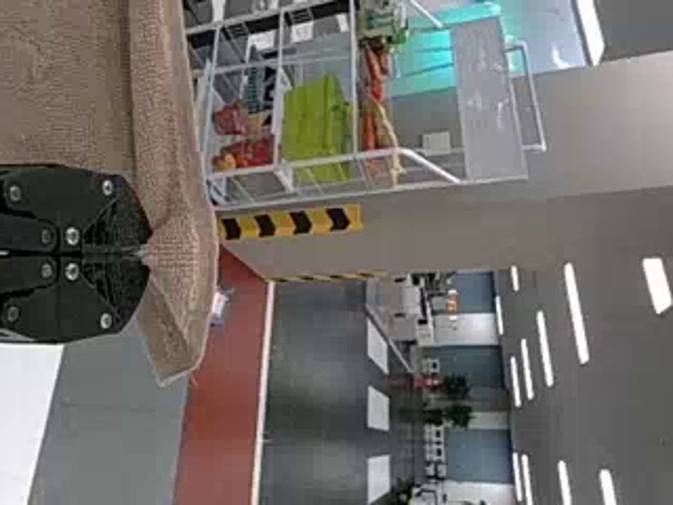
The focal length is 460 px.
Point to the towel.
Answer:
(173, 226)

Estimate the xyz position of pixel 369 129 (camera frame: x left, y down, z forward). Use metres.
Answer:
(-0.103, -0.401, 1.496)

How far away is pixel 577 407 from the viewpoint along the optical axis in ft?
20.289

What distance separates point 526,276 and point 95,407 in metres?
8.813

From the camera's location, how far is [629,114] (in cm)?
201.2

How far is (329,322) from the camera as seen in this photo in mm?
4659

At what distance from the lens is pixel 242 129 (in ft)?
5.535

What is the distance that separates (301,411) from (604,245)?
2426mm

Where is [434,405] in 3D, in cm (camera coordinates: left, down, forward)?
(-287.5, 453.7, 1379.5)

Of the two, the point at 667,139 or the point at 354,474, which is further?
the point at 354,474

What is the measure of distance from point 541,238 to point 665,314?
6.308 ft

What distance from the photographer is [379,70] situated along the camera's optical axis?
65.65 inches

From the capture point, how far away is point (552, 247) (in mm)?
2392

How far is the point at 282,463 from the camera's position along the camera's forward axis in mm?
3138

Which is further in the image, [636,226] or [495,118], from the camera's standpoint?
[636,226]

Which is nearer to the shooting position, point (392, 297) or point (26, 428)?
point (26, 428)

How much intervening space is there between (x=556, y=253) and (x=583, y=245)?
13.9 cm

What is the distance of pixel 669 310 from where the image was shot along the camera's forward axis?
11.318ft
